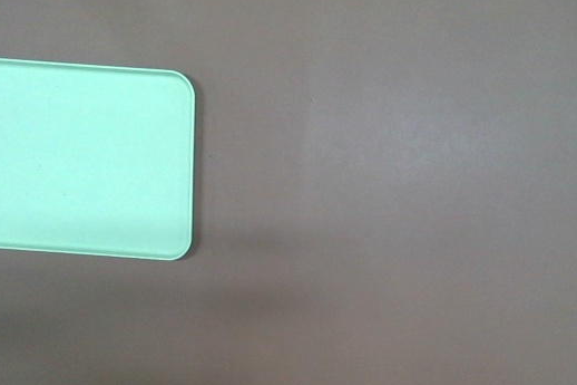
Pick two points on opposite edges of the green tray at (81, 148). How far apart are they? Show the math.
Actual size: about 26.7 cm
Edges: (74, 252), (87, 66)
Size in the image = sqrt((87 - 74)^2 + (252 - 66)^2) = 186 px
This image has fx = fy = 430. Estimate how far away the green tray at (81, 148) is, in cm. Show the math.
Distance = focal length * actual size / size in the image = 430 * 26.7 / 186 = 61.7 cm
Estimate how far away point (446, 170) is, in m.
0.613
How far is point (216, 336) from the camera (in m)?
0.662
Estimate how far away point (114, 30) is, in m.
0.590
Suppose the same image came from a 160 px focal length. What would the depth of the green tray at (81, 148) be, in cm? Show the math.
Distance = focal length * actual size / size in the image = 160 * 26.7 / 186 = 23.0 cm
